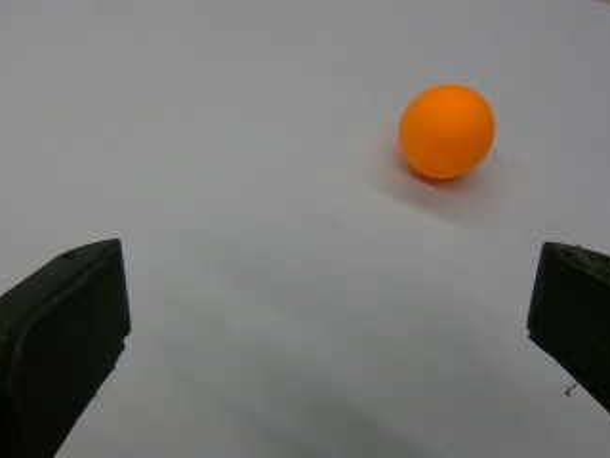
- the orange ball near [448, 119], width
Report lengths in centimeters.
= 3.7
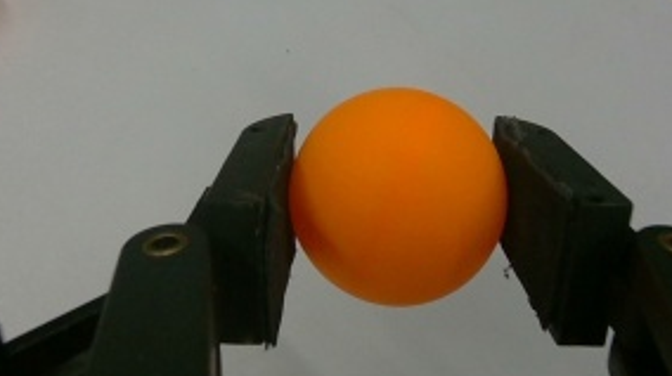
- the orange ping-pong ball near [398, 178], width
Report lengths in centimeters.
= 3.7
